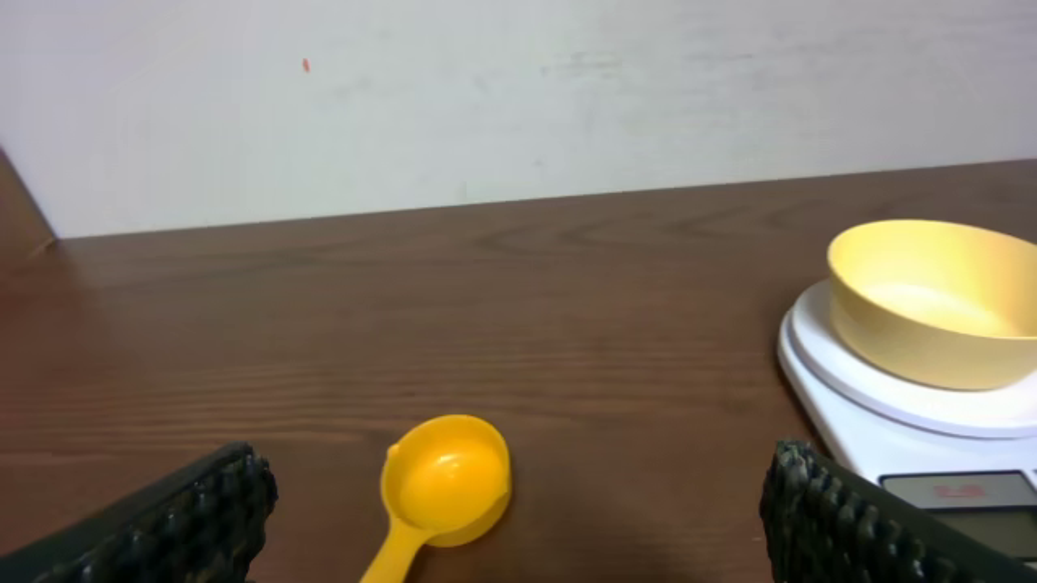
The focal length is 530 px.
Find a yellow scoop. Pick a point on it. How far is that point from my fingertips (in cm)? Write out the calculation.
Where the fingertips would meet: at (517, 478), depth ~ 9.5 cm
Yellow scoop: at (448, 463), depth ~ 29.1 cm
Forward = object depth - fingertip depth = 29.1 - 9.5 = 19.6 cm
Right of the fingertips ~ -4.0 cm
Down from the fingertips ~ 6.1 cm
Straight-line distance = sqrt(forward**2 + right**2 + down**2) = sqrt(19.6**2 + (-4.0)**2 + 6.1**2) = 20.9 cm
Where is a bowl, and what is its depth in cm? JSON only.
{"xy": [934, 280], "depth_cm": 32.2}
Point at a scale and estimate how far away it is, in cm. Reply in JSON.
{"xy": [937, 442], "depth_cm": 25.8}
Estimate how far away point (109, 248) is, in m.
0.59
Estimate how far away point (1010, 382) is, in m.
0.26
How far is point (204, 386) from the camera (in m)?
0.37
